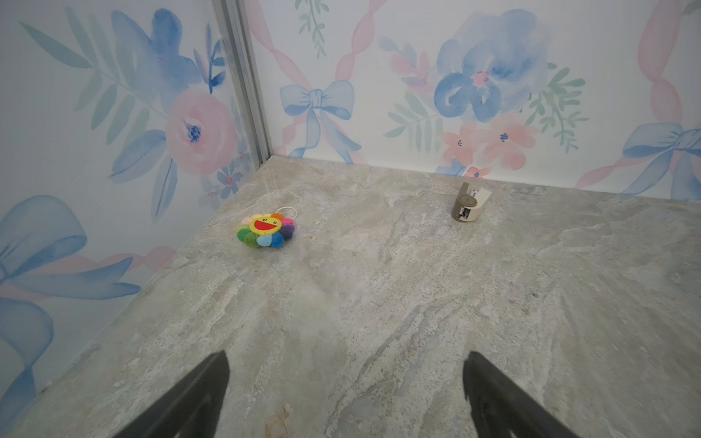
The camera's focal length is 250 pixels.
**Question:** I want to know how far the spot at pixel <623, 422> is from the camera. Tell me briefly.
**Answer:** I'd estimate 17.9 centimetres.

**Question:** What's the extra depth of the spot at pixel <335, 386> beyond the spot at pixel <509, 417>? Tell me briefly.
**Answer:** The spot at pixel <335, 386> sits 13.1 centimetres further back.

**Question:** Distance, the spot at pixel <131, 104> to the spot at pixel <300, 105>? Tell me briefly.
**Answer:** That's roughly 25.2 centimetres.

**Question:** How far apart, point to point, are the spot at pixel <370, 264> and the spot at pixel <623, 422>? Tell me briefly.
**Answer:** About 22.5 centimetres.

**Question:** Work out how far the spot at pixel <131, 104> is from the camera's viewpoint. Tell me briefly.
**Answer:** About 27.8 centimetres from the camera.

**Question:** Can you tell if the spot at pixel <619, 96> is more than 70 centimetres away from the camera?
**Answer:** No.

